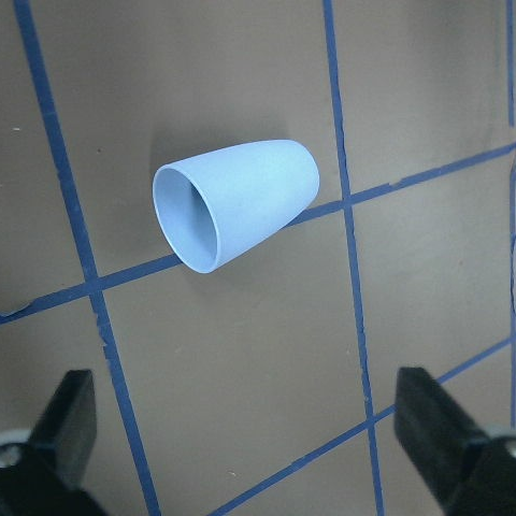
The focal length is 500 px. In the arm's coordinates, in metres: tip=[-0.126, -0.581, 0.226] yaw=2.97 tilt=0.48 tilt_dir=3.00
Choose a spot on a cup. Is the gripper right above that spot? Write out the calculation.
Cup: at (223, 199)
Going straight down, the gripper lands at: (87, 259)
Error right in the image: about 0.067 m
Error up in the image: about 0.044 m
Image right, in the arm's axes = (cos(yaw), sin(yaw)) = (cos(2.97), sin(2.97)) = (-0.985, 0.171)
Image up, in the arm's axes = (-sin(yaw), cos(yaw)) = (-0.171, -0.985)
Move = error right * image right + error up * image up = 0.067 * (-0.985, 0.171) + 0.044 * (-0.171, -0.985) = (-0.074, -0.032) m
Target = tip + move = (-0.126, -0.581) + (-0.074, -0.032) = (-0.200, -0.613) m
Distance to move = sqrt((-0.074)^2 + (-0.032)^2) = 0.081 m
Lined up (within 0.02 m)? 0.081 >= 0.02, so no
